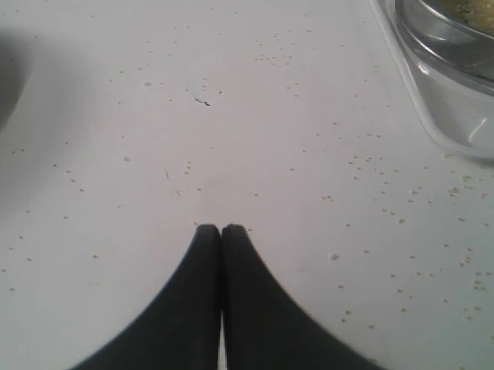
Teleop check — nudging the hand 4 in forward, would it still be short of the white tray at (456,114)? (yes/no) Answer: Yes.
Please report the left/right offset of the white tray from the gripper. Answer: 6.5 in to the right.
